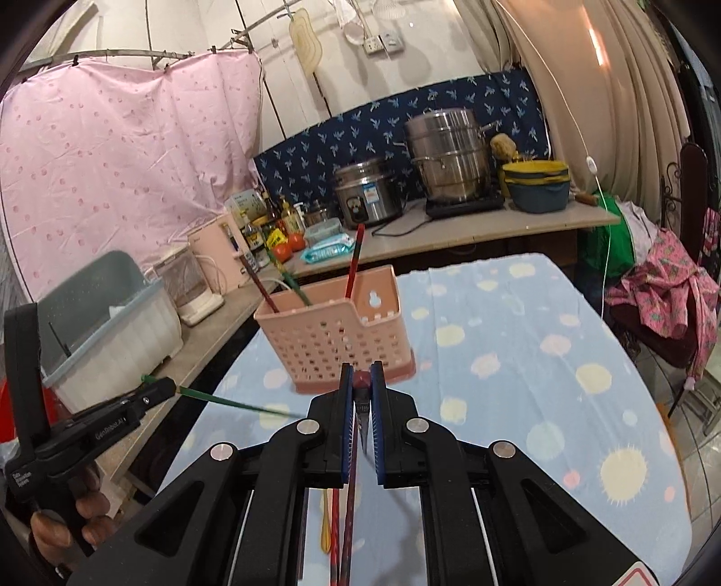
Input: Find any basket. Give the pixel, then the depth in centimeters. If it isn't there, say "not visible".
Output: (336, 339), 34.6 centimetres
